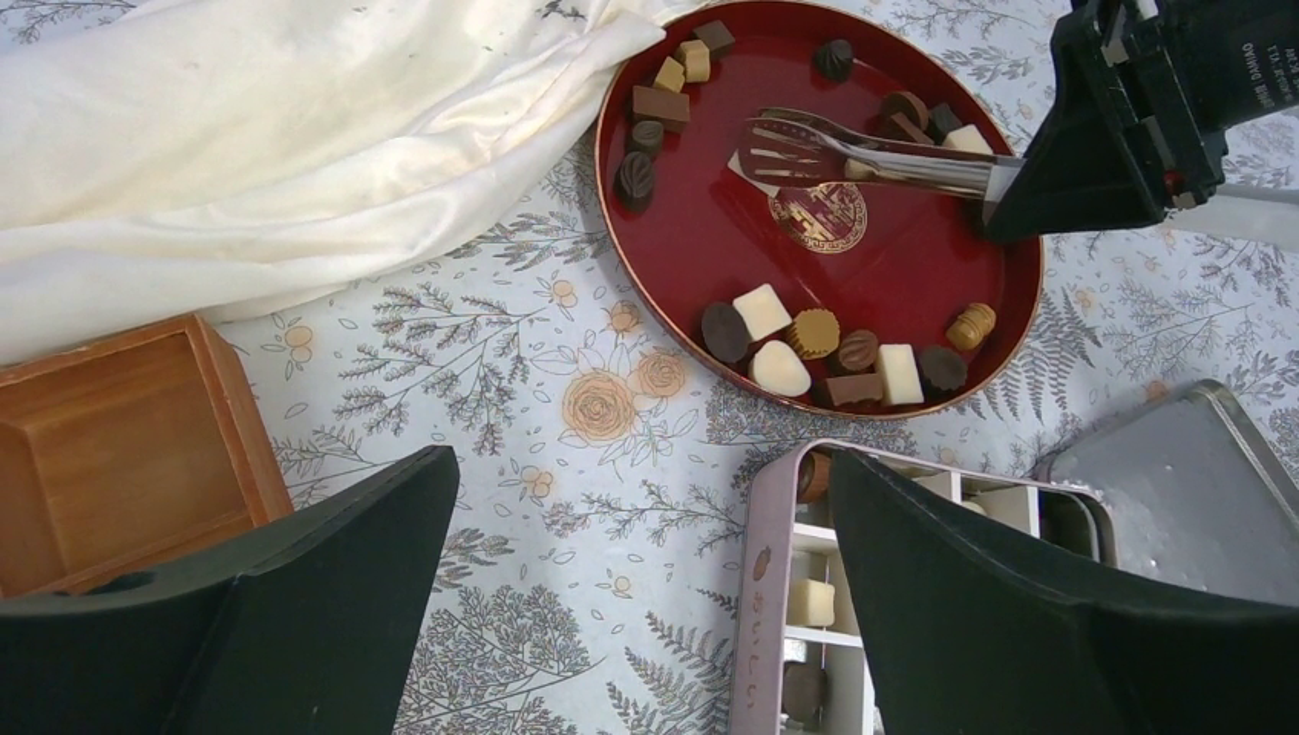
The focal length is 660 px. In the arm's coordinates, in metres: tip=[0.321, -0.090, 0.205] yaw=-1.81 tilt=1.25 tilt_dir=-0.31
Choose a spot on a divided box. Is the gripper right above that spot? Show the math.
Divided box: pixel (760, 582)
Going straight down, the gripper lands at: (562, 551)
Gap right in the image ~ 0.093 m
Gap up in the image ~ -0.015 m
Image right, in the arm's axes = (cos(yaw), sin(yaw)) = (cos(-1.81), sin(-1.81)) = (-0.237, -0.972)
Image up, in the arm's axes = (-sin(yaw), cos(yaw)) = (0.972, -0.237)
Move = gap right * image right + gap up * image up = 0.093 * (-0.237, -0.972) + (-0.015) * (0.972, -0.237) = (-0.037, -0.087) m
New position = tip + move = (0.321, -0.090) + (-0.037, -0.087) = (0.284, -0.177) m
Distance to move = sqrt((-0.037)**2 + (-0.087)**2) = 0.095 m
Lined up (within 0.02 m)? 0.095 >= 0.02, so no
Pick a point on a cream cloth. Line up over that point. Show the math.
Cream cloth: pixel (278, 138)
Going straight down, the gripper lands at: (562, 551)
Gap right in the image ~ -0.157 m
Gap up in the image ~ 0.194 m
Image right, in the arm's axes = (cos(yaw), sin(yaw)) = (cos(-1.81), sin(-1.81)) = (-0.237, -0.972)
Image up, in the arm's axes = (-sin(yaw), cos(yaw)) = (0.972, -0.237)
Move = gap right * image right + gap up * image up = -0.157 * (-0.237, -0.972) + 0.194 * (0.972, -0.237) = (0.226, 0.107) m
New position = tip + move = (0.321, -0.090) + (0.226, 0.107) = (0.547, 0.017) m
Distance to move = sqrt(0.226**2 + 0.107**2) = 0.250 m
Already lined up (within 0.02 m)? 0.250 >= 0.02, so no
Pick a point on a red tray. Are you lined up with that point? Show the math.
Red tray: pixel (690, 247)
Going straight down, the gripper lands at: (562, 551)
Gap right in the image ~ 0.067 m
Gap up in the image ~ 0.178 m
Image right, in the arm's axes = (cos(yaw), sin(yaw)) = (cos(-1.81), sin(-1.81)) = (-0.237, -0.972)
Image up, in the arm's axes = (-sin(yaw), cos(yaw)) = (0.972, -0.237)
Move = gap right * image right + gap up * image up = 0.067 * (-0.237, -0.972) + 0.178 * (0.972, -0.237) = (0.157, -0.107) m
New position = tip + move = (0.321, -0.090) + (0.157, -0.107) = (0.478, -0.197) m
Distance to move = sqrt(0.157**2 + (-0.107)**2) = 0.190 m
Lined up (within 0.02 m)? 0.190 >= 0.02, so no
